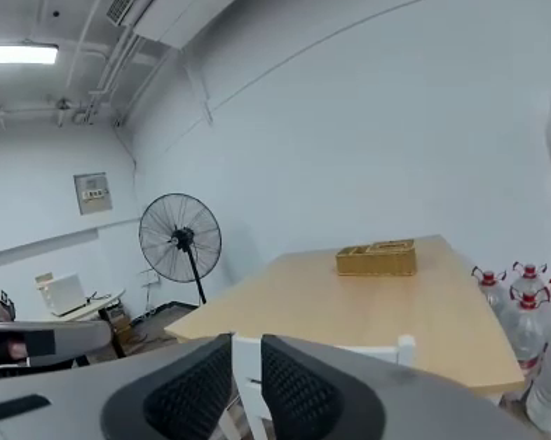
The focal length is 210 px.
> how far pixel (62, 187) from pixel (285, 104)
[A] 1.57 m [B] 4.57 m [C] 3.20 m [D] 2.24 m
[C]
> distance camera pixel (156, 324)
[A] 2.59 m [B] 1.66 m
[A]
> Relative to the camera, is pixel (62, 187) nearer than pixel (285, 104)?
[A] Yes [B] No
[B]
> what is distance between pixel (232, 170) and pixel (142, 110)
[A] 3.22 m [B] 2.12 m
[B]
